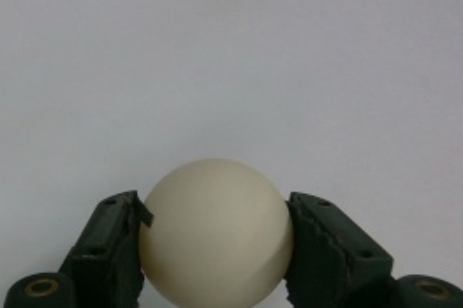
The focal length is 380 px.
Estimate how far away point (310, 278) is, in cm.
7.5
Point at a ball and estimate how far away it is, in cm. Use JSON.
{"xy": [215, 242], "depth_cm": 7.7}
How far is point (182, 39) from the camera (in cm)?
22.8
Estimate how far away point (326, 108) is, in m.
0.21
